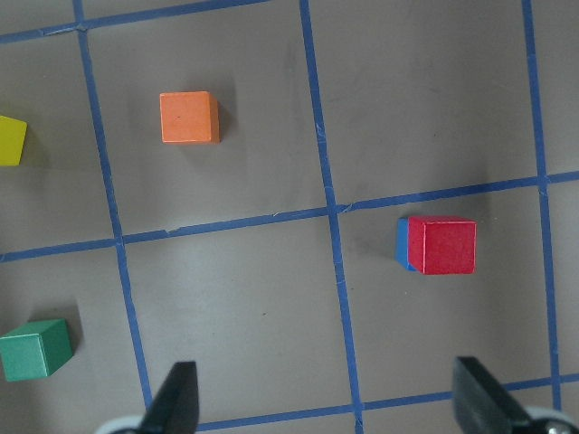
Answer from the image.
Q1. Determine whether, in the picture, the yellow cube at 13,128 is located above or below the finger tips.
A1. above

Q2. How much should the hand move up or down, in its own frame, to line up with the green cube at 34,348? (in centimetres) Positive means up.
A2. -11.2

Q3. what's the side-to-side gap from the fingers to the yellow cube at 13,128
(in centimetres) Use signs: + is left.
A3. 30.6

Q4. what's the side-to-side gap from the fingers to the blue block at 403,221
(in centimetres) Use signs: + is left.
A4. -10.9

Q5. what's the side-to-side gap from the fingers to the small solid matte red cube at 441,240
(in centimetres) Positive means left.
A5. -12.4

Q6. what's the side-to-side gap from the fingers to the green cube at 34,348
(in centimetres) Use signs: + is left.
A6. 28.4

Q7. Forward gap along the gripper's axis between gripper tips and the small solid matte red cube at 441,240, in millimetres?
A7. 227

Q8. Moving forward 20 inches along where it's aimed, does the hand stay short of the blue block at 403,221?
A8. no

